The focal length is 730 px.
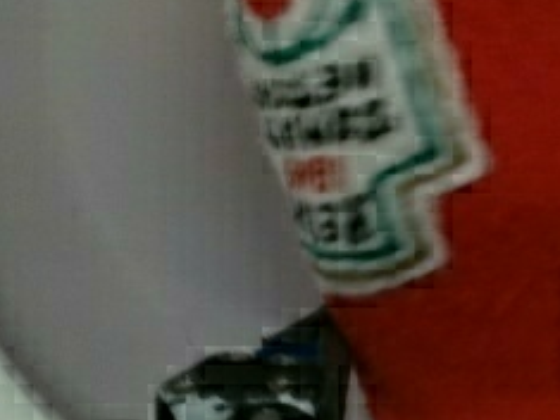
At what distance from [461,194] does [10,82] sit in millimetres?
113

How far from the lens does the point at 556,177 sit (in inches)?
5.31

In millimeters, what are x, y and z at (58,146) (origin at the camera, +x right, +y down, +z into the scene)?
(-53, -16, 187)

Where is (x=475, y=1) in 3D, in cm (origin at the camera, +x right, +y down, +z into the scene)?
(3.5, -3.7, 12.8)

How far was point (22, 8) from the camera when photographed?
0.182 metres

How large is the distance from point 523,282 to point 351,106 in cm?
4.9

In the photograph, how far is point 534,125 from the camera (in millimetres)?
132

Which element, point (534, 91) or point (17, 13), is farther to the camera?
point (17, 13)

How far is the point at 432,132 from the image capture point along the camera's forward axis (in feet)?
0.433

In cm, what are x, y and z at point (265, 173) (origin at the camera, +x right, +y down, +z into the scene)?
(-0.4, -0.9, 18.3)

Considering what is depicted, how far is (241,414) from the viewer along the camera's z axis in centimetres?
10.5

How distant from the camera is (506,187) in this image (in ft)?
0.440

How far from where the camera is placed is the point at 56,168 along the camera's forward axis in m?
0.188

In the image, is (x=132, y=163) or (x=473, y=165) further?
(x=132, y=163)

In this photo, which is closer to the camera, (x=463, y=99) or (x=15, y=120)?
(x=463, y=99)

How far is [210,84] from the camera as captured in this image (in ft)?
0.602

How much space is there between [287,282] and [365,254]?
4.5 cm

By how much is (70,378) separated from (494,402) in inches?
4.04

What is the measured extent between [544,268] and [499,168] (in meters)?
0.024

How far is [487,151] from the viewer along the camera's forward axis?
13.2cm

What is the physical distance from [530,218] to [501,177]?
0.034ft
